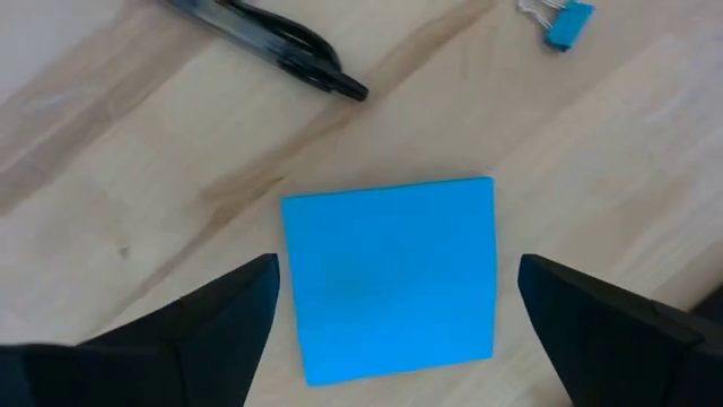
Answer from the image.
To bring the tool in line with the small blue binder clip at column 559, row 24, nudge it right.
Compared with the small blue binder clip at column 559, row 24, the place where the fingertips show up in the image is lower.
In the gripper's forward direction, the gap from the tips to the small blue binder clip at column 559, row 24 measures 4.6 cm.
